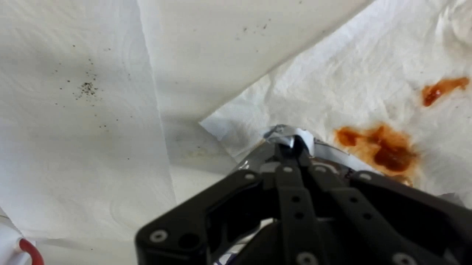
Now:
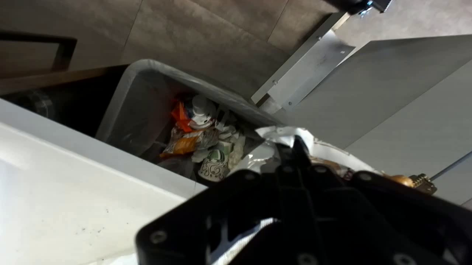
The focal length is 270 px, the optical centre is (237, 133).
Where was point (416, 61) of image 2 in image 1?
out of view
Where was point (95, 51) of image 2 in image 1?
out of view
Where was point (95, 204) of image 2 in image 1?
out of view
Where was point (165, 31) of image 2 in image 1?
out of view
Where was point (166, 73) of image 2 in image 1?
out of view
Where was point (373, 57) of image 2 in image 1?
out of view
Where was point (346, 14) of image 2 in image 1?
out of view
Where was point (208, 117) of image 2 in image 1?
out of view
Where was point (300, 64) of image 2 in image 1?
out of view
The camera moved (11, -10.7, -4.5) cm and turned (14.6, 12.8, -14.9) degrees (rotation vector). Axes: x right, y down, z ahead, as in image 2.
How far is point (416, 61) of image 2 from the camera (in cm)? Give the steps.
In image 1: out of view, so can't triangulate
Depth by eye ≈ 61.3 cm
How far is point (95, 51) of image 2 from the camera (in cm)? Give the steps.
In image 1: out of view, so can't triangulate
Depth by eye ≈ 65.6 cm
